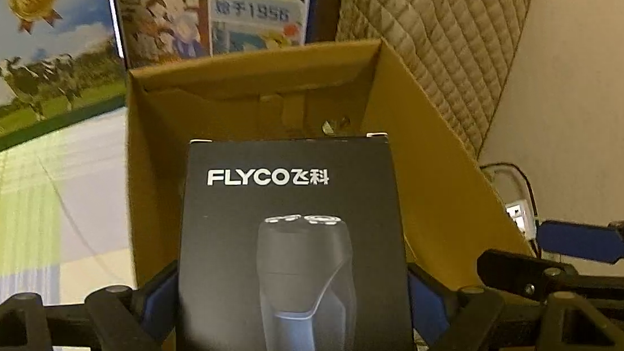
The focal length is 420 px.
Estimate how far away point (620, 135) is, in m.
0.534
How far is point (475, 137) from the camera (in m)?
0.818
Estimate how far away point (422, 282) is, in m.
0.123
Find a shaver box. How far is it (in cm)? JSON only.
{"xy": [293, 275], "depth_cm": 12.9}
